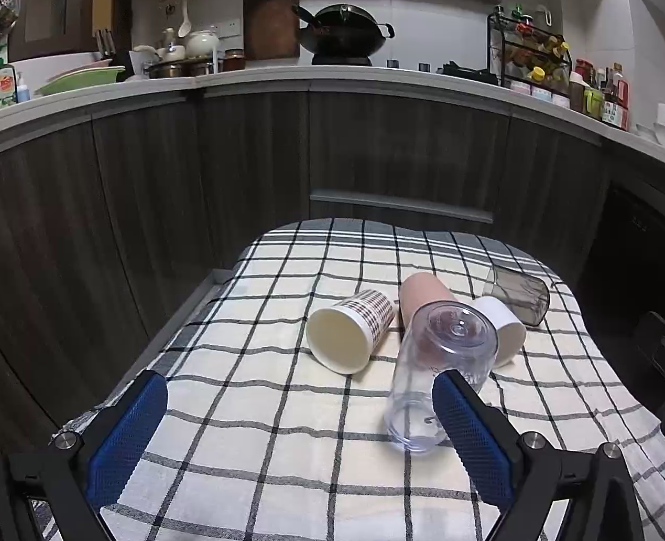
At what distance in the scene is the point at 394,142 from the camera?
34.29 inches

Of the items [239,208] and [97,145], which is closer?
[97,145]

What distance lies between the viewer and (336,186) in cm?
97.3

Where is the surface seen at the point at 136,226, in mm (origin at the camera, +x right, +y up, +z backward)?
(-513, 120, -730)

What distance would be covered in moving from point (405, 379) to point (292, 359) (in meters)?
0.15

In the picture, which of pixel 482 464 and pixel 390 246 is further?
pixel 390 246

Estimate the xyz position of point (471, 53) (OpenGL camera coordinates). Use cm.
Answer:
(64.2, 95.4, -109.2)

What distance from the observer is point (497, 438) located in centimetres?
6.9

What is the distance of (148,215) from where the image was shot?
0.77 m

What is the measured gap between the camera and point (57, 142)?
0.42m

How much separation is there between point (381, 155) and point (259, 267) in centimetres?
58.7

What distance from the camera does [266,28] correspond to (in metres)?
1.15

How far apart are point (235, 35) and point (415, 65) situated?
84.6 centimetres

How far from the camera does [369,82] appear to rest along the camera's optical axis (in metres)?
0.79

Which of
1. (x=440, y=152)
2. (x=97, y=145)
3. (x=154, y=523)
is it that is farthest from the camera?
(x=440, y=152)

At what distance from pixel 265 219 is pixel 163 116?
0.49 m

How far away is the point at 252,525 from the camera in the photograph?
16.7 cm

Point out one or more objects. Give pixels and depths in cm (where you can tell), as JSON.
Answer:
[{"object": "clear plastic cup", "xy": [435, 371]}, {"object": "plaid paper cup", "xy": [351, 332], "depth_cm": 29.9}, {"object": "checked cloth", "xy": [251, 476], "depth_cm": 20.7}, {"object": "small table", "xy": [277, 310], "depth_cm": 40.5}]
